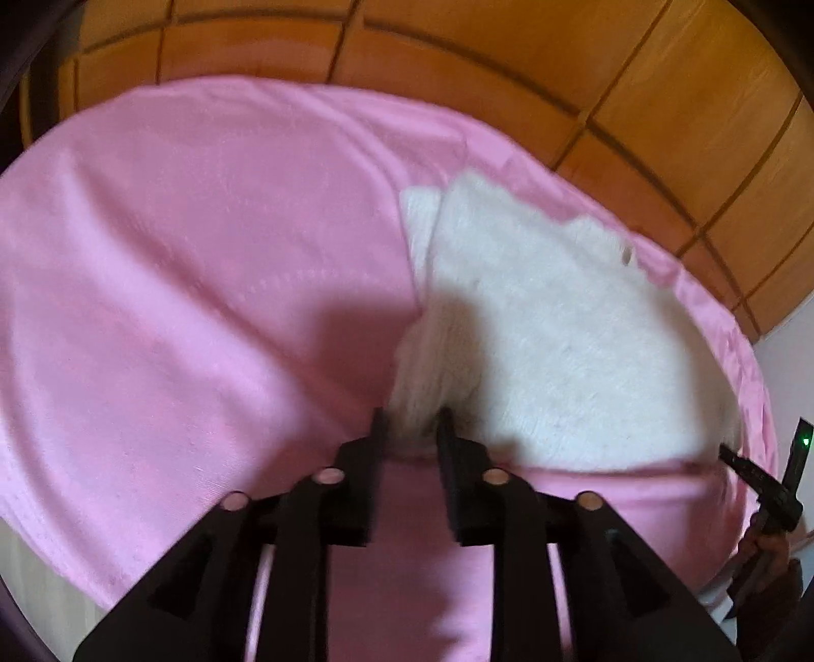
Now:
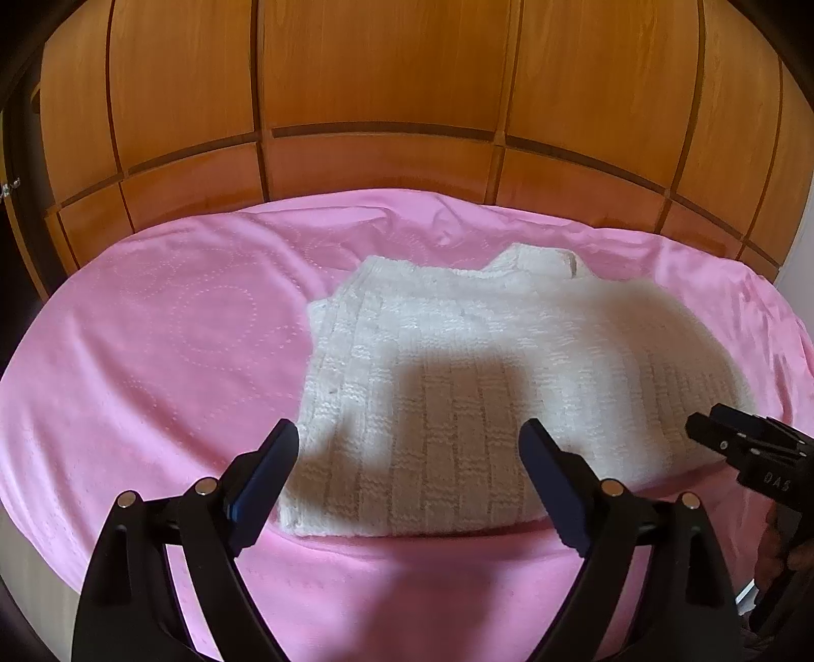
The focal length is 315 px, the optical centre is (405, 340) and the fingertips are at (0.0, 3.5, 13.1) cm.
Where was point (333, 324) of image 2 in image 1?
[457, 216]
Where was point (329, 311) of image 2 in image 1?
[449, 202]
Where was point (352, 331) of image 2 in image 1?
[476, 231]
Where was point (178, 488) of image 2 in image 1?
[197, 384]
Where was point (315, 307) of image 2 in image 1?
[417, 194]
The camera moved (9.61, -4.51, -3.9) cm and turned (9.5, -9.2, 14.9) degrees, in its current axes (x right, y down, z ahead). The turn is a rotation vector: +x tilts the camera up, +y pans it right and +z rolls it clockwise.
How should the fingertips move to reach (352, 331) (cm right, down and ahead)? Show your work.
In image 1: (476, 231)
Lens distortion: small
Without the rotation = (476, 231) rotated by (-9.5, 9.2, -14.9) degrees = (502, 262)
Disparity in x = 502 − 352 = 150 px
Pixels from centre = 502 − 405 = 97 px
Depth = (focal length × move right − pixels from centre × move ahead) / disparity = (315 × 9.61 − 97 × (-3.9)) / 150 = (3027.15 − (-378.3)) / 150 = 3405.45 / 150 = 22.7 cm
Right of the camera = (x − centre x) × depth / focal length = (352 − 405) × 22.7 / 315 = -3.8 cm
Down from the camera = (y − centre y) × depth / focal length = (331 − 340) × 22.7 / 315 = -0.6 cm
Offset = (right, down, depth) − fingertips = (-3.8, -0.6, 22.7) − (0.0, 3.5, 13.1) = (-3.8, -4.1, 9.6) cm
Would the fingertips close on that exact spot? no
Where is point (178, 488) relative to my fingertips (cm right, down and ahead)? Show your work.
In image 1: (197, 384)
Lens distortion: too large to triangulate
Depth ≈ 15.7 cm
Right of the camera ≈ -15.7 cm
Down from the camera ≈ 10.2 cm
Offset = (right, down, depth) − fingertips = (-15.7, 10.2, 15.7) − (0.0, 3.5, 13.1) = (-15.7, 6.7, 2.6) cm
Would the fingertips close on that exact spot? no
